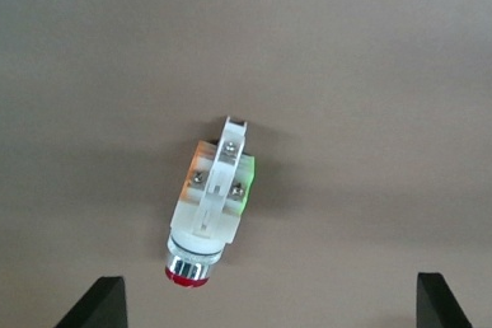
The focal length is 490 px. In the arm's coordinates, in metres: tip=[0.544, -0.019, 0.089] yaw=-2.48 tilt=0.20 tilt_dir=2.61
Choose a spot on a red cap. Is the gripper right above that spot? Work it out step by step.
Red cap: at (176, 279)
Going straight down, the gripper lands at: (270, 167)
Offset right in the image ≈ -0.049 m
Offset up in the image ≈ -0.043 m
Image right, in the arm's axes = (cos(yaw), sin(yaw)) = (cos(-2.48), sin(-2.48)) = (-0.789, -0.614)
Image up, in the arm's axes = (-sin(yaw), cos(yaw)) = (0.614, -0.789)
Move = offset right × image right + offset up × image up = -0.049 × (-0.789, -0.614) + (-0.043) × (0.614, -0.789) = (0.012, 0.064) m
New position = tip + move = (0.544, -0.019) + (0.012, 0.064) = (0.556, 0.045) m
Length of the move = √(0.012² + 0.064²) = 0.065 m
Lined up (within 0.02 m)? 0.065 ≥ 0.02, so no
